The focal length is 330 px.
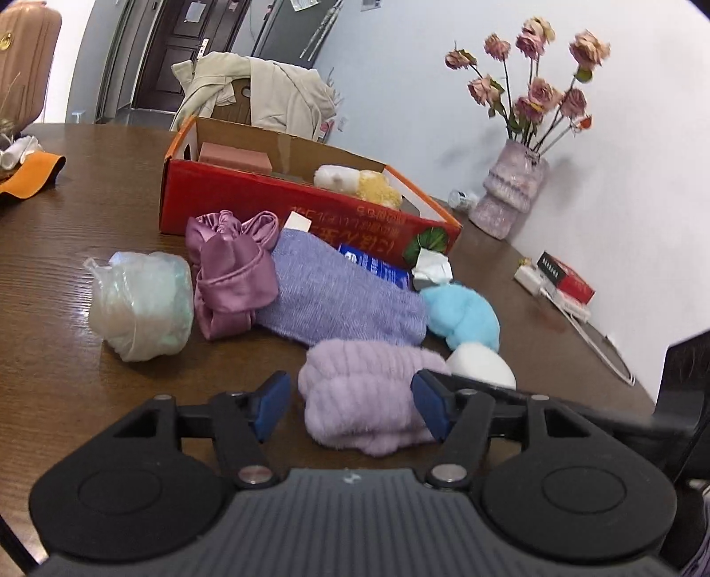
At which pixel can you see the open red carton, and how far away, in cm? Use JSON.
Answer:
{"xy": [275, 209], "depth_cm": 28.3}

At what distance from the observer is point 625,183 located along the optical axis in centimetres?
51.6

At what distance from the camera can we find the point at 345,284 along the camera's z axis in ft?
0.781

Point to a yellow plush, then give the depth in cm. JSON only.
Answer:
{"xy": [377, 188], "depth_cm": 45.8}

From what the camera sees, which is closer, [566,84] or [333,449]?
[333,449]

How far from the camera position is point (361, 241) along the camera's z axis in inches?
13.45

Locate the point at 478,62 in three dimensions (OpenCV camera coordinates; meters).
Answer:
(0.435, -0.823, 0.894)

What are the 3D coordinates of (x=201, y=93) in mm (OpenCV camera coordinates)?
(-493, -652, 838)

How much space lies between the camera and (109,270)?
130 millimetres

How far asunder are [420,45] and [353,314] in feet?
5.021

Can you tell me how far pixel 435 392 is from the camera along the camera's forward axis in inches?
4.47

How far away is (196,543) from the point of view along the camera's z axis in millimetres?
37

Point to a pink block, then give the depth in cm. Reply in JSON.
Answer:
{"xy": [234, 157], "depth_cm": 38.9}

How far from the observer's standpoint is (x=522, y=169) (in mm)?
661

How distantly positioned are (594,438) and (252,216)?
286mm

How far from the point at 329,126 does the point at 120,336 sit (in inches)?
82.35

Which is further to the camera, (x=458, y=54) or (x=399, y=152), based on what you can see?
(x=399, y=152)

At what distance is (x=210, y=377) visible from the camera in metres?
0.175

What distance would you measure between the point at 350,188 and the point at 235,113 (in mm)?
777

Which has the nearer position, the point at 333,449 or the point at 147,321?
the point at 147,321
